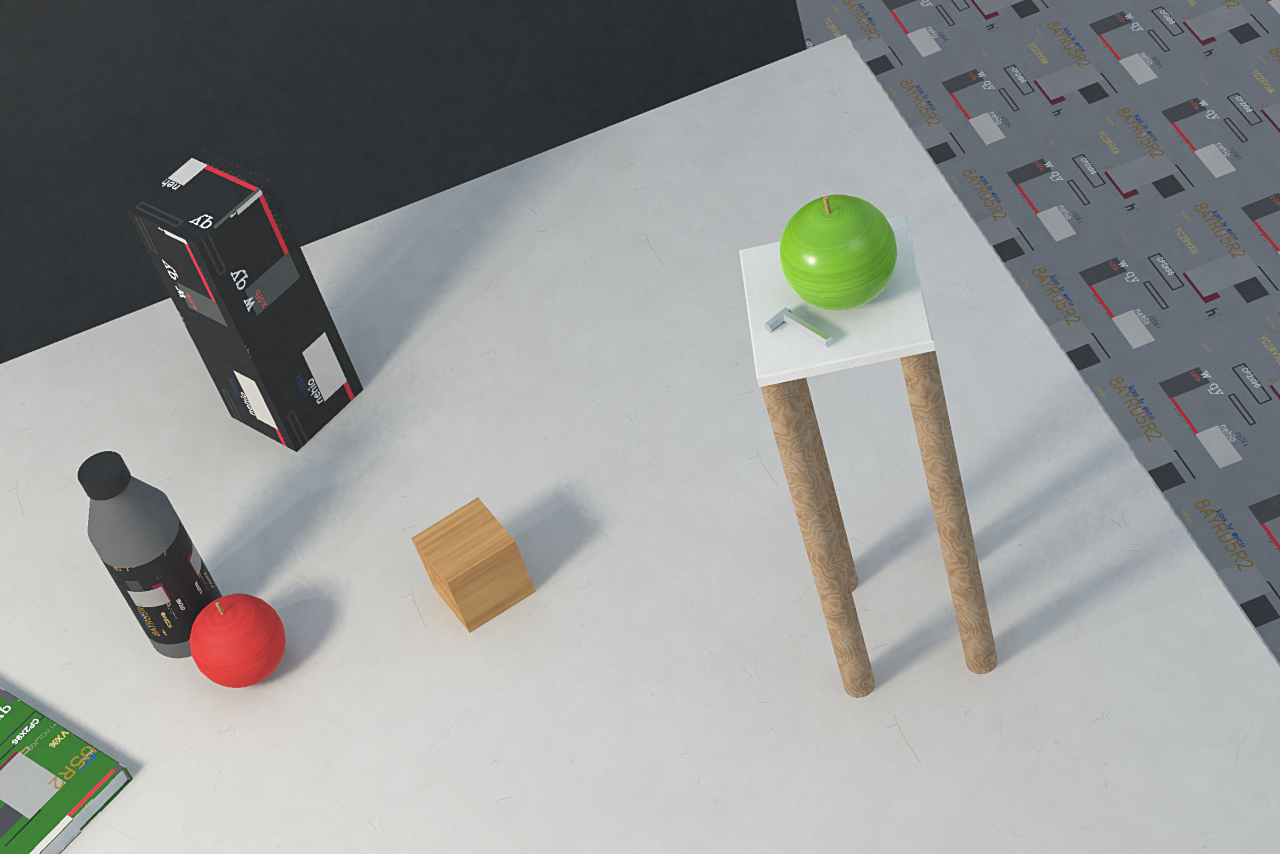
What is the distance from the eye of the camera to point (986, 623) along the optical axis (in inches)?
55.40

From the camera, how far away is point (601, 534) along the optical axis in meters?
1.584

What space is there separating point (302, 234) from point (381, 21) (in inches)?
8.53

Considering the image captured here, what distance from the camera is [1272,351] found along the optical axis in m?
2.556

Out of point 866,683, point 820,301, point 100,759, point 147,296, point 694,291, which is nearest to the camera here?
point 820,301

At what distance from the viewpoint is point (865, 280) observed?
123.5cm

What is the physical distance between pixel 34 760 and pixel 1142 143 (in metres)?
1.700

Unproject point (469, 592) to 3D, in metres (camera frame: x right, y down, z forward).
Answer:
(-0.108, 0.105, 1.530)

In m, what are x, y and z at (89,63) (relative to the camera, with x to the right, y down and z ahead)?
(-0.438, -0.289, 1.926)

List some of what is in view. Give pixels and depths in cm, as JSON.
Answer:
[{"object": "box", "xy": [247, 298], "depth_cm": 161.5}, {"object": "bottle", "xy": [146, 552], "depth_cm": 152.2}]

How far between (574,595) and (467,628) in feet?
0.235

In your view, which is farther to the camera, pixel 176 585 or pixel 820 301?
pixel 176 585

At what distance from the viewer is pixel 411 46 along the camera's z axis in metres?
2.006

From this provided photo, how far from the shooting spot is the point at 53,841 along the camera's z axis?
1498mm

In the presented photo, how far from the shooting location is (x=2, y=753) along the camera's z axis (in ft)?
5.094

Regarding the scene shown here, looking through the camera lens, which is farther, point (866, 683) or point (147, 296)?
point (147, 296)

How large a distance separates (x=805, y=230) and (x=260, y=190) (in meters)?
0.488

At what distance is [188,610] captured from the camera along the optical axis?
1567 mm
